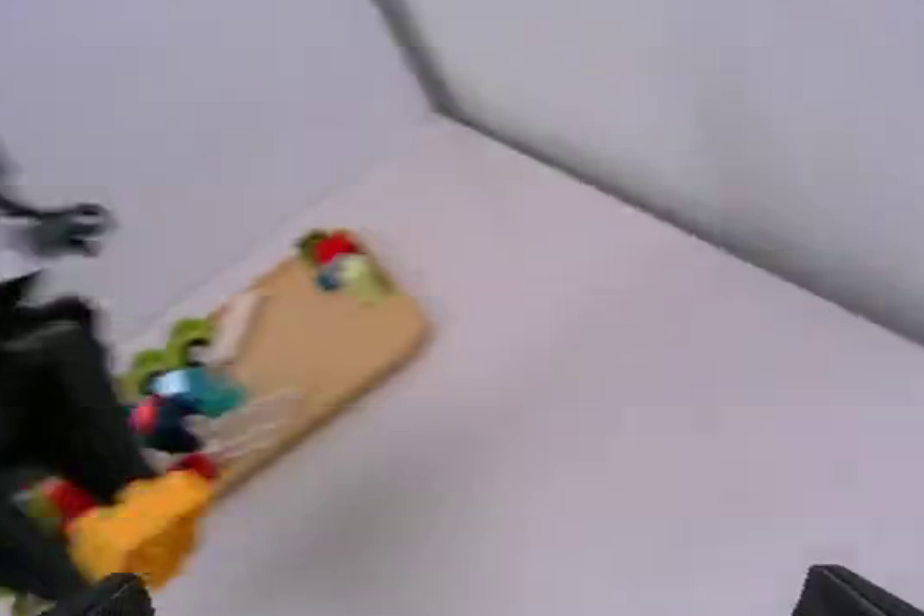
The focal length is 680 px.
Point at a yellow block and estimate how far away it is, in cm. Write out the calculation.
Location: (146, 533)
Endpoints: (123, 493), (174, 573)
Size in the image = √((174 − 123)² + (573 − 493)²) = 95 px
Actual size ≈ 3.1 cm
Distance from the camera = focal length × actual size / size in the image = 680 × 3.1 / 95 = 22.2 cm
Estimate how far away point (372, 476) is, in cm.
44.3
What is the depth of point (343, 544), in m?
0.41
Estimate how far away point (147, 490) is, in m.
0.23
